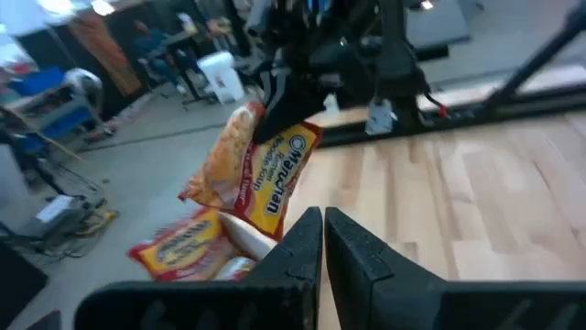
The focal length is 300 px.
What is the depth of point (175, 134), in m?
4.042
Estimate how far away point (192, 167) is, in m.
3.042
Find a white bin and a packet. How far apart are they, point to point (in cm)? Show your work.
White bin: at (216, 64), depth: about 425.5 cm
Packet: at (243, 182), depth: about 30.8 cm
Difference across the image: about 184.8 cm
Depth difference = 425.5 - 30.8 = 394.7 cm
Distance = sqrt(difference across the image^2 + depth difference^2) = sqrt(184.8^2 + 394.7^2) = 435.8 cm
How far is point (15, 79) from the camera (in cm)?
363.2
